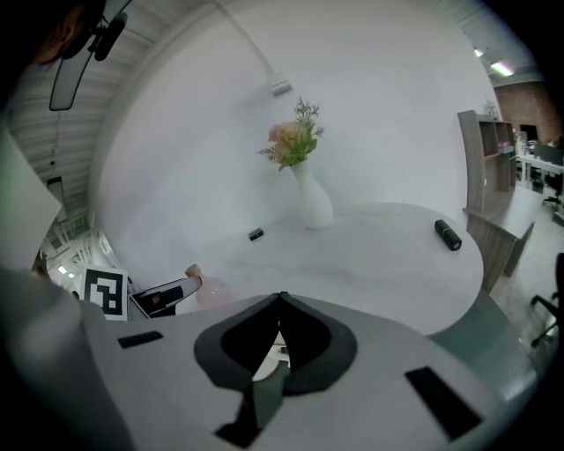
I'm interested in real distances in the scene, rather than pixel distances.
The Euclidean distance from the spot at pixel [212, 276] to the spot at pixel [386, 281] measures 463 mm.
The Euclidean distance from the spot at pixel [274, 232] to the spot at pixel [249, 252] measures 133 mm.
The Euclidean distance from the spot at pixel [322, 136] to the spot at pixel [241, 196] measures 459 mm.
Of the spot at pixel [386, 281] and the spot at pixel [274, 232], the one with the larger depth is the spot at pixel [274, 232].
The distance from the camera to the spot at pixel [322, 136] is 479 mm.
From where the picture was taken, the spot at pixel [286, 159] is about 317 mm away.
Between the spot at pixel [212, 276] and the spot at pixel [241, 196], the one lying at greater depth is the spot at pixel [241, 196].
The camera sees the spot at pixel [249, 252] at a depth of 456 mm.
